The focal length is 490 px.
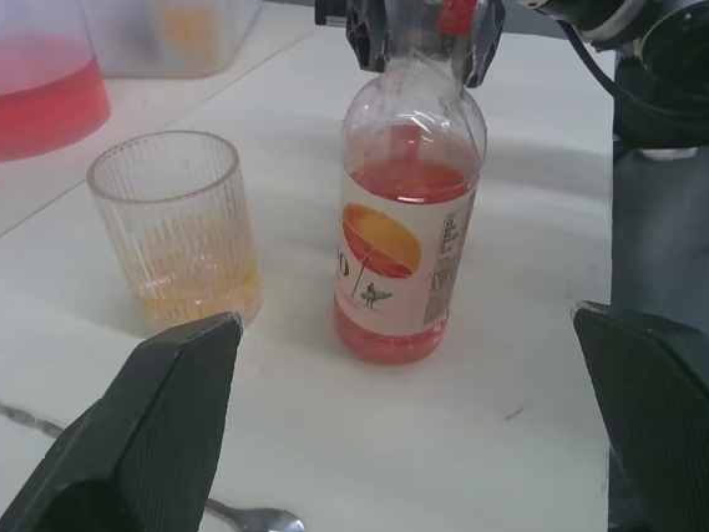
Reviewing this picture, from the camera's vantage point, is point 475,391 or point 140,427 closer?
point 140,427

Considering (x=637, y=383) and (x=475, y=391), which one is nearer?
(x=637, y=383)

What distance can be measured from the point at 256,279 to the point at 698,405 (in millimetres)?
232

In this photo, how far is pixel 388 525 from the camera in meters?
0.203

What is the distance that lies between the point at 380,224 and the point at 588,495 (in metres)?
0.150

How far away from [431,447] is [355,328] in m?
0.068

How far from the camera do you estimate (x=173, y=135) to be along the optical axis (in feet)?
0.812

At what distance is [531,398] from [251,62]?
52.0 centimetres

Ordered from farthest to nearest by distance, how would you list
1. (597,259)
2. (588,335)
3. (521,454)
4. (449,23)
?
1. (597,259)
2. (521,454)
3. (449,23)
4. (588,335)

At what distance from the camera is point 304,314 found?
0.300 metres

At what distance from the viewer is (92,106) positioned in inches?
17.73

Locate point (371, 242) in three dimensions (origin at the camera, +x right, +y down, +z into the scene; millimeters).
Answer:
(7, -10, 209)

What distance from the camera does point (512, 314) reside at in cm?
29.3

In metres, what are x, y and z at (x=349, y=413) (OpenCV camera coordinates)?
(-0.003, 0.074, 0.245)

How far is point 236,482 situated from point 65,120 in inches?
14.18

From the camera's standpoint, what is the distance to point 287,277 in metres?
0.325

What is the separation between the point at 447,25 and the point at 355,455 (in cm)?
18.3

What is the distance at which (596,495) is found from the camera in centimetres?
21.1

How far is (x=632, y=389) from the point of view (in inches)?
3.09

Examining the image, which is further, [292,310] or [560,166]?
[560,166]

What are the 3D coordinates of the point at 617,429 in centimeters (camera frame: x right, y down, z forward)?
(4.6, 2.8, 8.3)

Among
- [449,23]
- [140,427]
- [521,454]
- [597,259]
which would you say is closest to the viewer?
[140,427]

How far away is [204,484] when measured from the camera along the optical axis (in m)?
0.077
